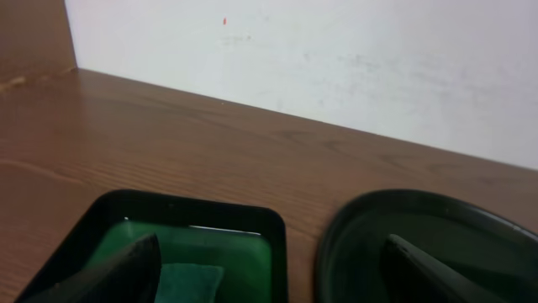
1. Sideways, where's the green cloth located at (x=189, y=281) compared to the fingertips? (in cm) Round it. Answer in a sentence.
Measured left/right from the fingertips, the green cloth located at (x=189, y=281) sits 7 centimetres to the left.
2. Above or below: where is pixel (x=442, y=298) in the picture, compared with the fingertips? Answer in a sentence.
In the picture, pixel (x=442, y=298) is below the fingertips.
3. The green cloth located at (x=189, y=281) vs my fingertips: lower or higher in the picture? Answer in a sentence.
In the picture, the green cloth located at (x=189, y=281) appears lower than the fingertips.
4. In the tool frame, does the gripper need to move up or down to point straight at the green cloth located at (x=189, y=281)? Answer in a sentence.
In the gripper frame, pointing straight at the green cloth located at (x=189, y=281) requires the gripper to move down.
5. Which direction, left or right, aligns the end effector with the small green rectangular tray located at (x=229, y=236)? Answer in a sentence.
Relative to the end effector, the small green rectangular tray located at (x=229, y=236) falls on the left.
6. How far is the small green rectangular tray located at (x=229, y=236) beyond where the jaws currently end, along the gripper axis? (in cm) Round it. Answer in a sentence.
Depth-wise, along the approach, the small green rectangular tray located at (x=229, y=236) lies in front of the fingers by 16 centimetres.
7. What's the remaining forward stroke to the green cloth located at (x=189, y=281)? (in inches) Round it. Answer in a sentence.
Depth-wise, along the approach, the green cloth located at (x=189, y=281) lies in front of the fingers by 4 inches.
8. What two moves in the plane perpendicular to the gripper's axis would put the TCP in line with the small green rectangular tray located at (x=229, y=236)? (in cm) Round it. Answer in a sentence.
To center the small green rectangular tray located at (x=229, y=236) on the tool axis, the gripper moves 5 centimetres to the left and 15 centimetres down.
